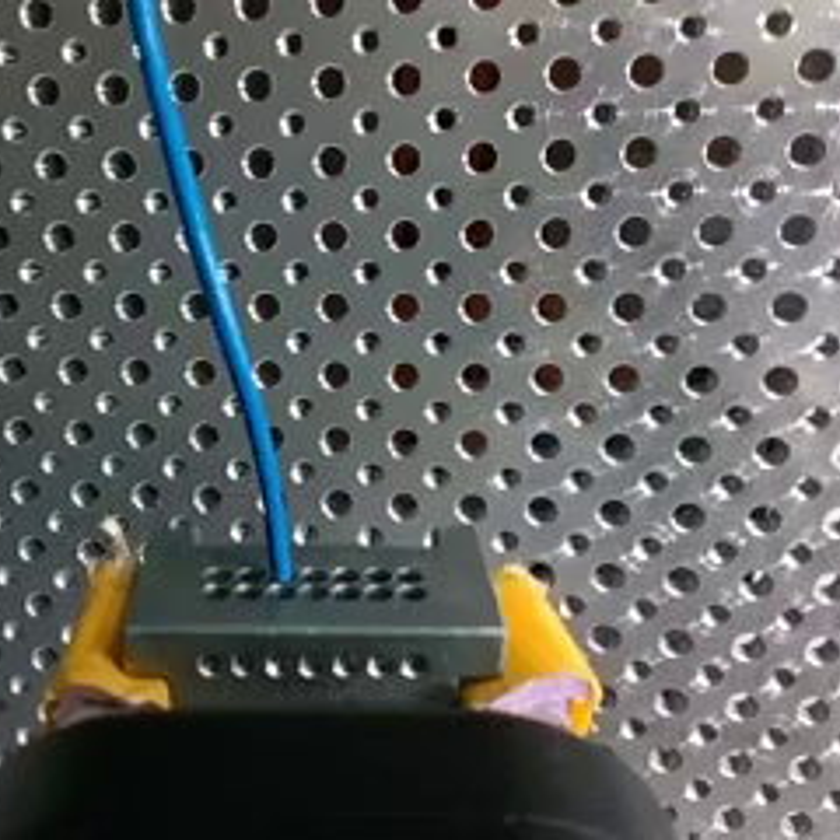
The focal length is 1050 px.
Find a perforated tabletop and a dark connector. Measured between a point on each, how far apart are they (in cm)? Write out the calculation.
Perforated tabletop: at (691, 264), depth: about 27.9 cm
Dark connector: at (316, 607), depth: about 11.5 cm
Difference across the image: about 12.1 cm
Depth difference = 27.9 - 11.5 = 16.4 cm
Total distance = sqrt(difference across the image^2 + depth difference^2) = sqrt(12.1^2 + 16.4^2) = 20.4 cm
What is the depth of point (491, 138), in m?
0.277
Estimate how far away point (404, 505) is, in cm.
31.9
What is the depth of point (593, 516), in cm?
30.5
